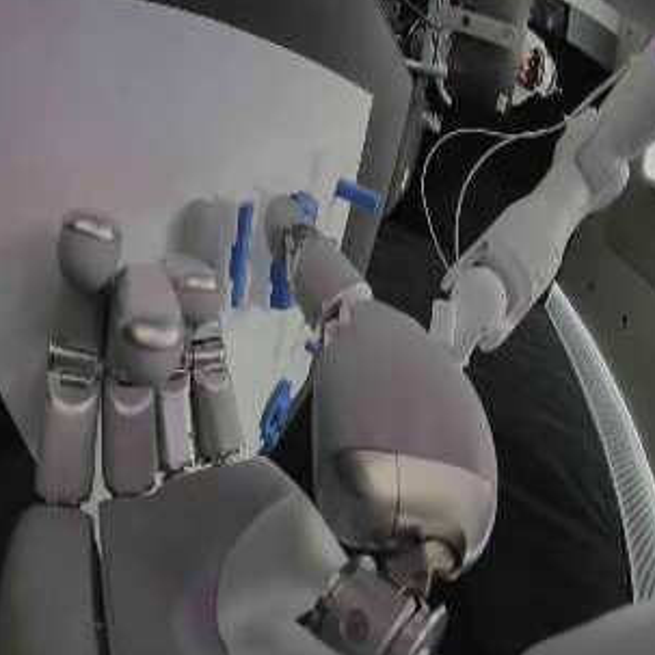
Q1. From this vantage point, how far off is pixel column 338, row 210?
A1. Approximately 0.319 m.

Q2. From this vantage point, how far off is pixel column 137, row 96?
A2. Approximately 0.068 m.

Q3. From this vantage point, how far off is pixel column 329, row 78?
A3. Approximately 0.193 m.

